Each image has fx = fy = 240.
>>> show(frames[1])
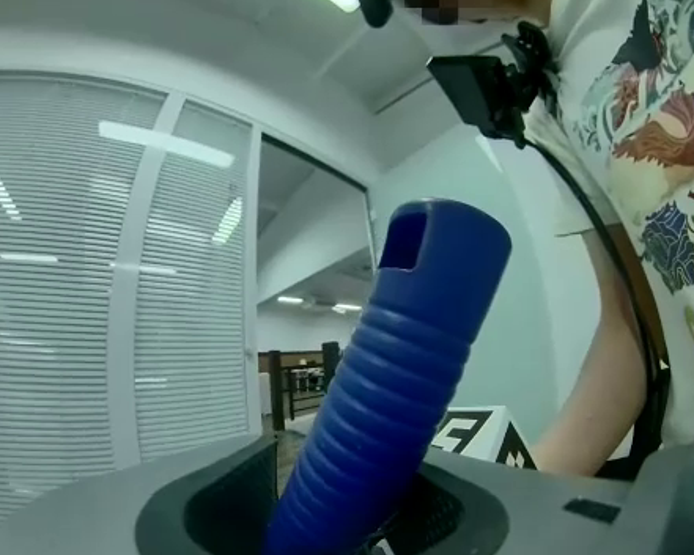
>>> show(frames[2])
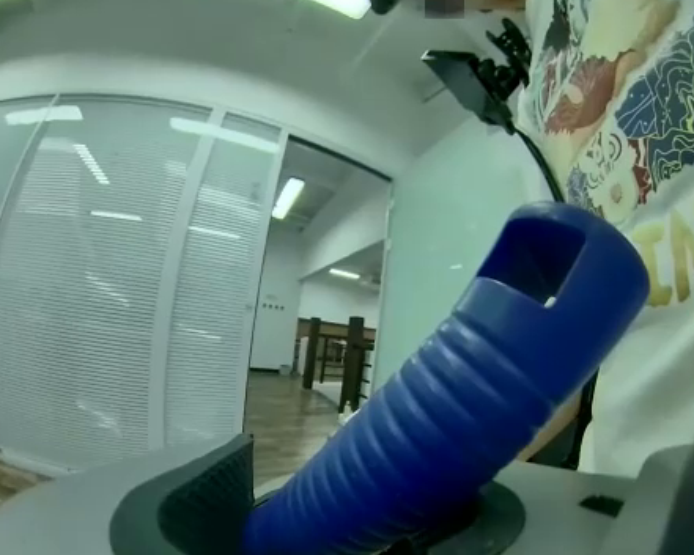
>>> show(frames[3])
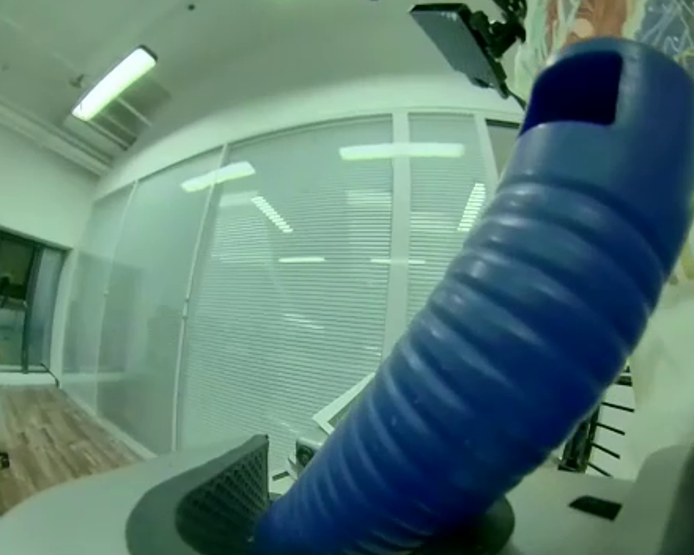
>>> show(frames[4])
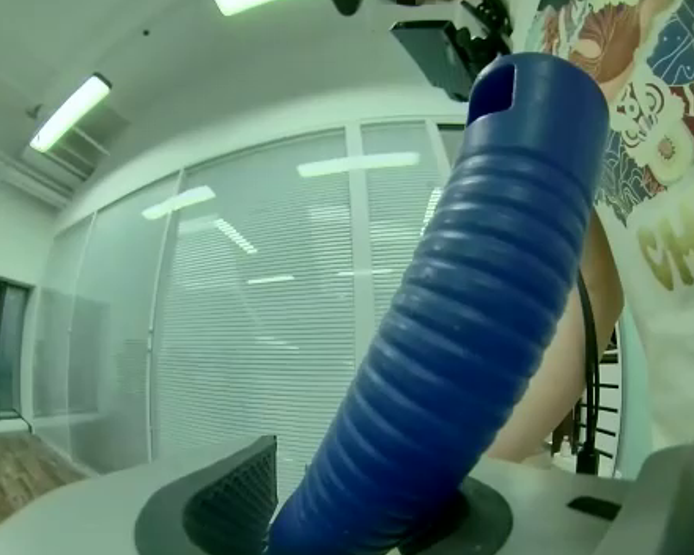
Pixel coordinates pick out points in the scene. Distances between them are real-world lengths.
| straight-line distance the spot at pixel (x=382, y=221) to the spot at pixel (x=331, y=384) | 0.8 meters. |
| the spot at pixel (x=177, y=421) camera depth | 0.9 meters. |
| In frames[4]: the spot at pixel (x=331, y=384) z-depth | 0.9 meters. |
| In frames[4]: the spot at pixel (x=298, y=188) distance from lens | 1.3 meters. |
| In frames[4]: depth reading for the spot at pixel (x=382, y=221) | 1.2 meters. |
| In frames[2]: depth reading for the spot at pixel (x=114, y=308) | 0.9 meters. |
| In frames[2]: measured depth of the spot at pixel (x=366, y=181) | 3.3 meters. |
